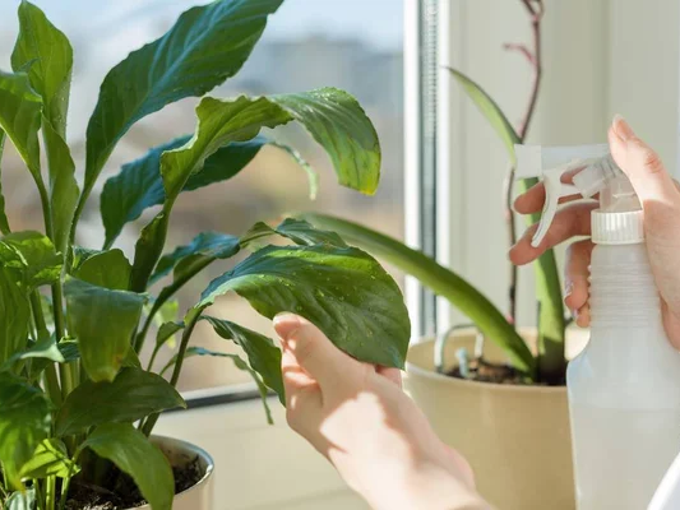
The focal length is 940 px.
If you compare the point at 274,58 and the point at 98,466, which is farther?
the point at 274,58

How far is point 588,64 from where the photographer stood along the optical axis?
1077 millimetres

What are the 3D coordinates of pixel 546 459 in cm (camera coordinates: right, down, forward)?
(17, 16, 75)

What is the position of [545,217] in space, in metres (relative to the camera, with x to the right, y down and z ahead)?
(0.14, -0.03, 0.63)

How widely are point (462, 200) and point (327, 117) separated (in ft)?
1.93

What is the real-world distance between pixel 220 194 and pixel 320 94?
0.42 meters

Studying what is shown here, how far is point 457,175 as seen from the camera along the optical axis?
3.44 feet

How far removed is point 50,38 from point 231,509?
50 centimetres

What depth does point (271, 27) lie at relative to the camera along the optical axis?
3.04ft

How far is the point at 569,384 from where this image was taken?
2.02 ft

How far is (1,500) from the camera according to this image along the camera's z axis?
22.0 inches

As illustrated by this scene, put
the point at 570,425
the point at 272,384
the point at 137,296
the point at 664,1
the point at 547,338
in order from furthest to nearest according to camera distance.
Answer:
the point at 664,1 → the point at 547,338 → the point at 570,425 → the point at 272,384 → the point at 137,296

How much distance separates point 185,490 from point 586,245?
1.16 ft

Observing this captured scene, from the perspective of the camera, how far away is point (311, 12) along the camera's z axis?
0.94 m

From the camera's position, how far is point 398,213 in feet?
3.46

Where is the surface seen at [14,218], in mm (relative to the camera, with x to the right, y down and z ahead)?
(-289, -32, 832)

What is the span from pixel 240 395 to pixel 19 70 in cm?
47

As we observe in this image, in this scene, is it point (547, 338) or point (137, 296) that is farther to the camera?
point (547, 338)

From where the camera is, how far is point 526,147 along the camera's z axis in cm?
63

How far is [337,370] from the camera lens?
478 mm

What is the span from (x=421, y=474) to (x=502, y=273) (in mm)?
649

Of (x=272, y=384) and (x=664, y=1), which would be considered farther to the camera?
(x=664, y=1)

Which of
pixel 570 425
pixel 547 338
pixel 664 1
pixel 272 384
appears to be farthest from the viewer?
pixel 664 1
